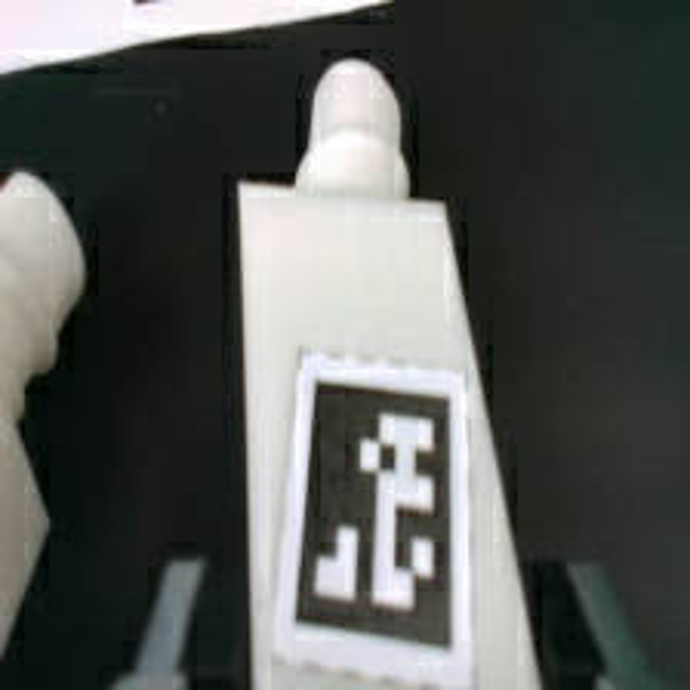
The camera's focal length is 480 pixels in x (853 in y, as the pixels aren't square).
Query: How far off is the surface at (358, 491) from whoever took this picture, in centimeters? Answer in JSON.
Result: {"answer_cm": 6.6}
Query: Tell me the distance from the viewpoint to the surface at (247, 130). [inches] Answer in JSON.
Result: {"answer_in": 5.3}
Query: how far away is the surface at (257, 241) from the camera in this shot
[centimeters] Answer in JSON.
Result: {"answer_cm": 8.0}
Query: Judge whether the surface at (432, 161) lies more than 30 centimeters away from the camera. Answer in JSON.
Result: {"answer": false}
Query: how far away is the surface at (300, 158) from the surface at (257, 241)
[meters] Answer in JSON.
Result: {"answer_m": 0.055}
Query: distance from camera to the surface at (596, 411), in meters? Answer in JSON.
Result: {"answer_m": 0.107}
